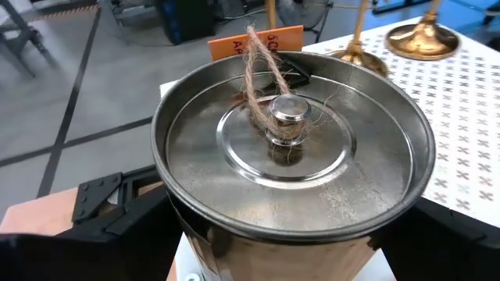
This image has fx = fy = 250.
Operator: wrist view, how much up or down to line the jaws with the silver tin at pixel <291, 159>, in cm?
Robot: 2 cm up
Operator: Find the depth of the silver tin at pixel <291, 159>. Answer in cm.
Robot: 9 cm
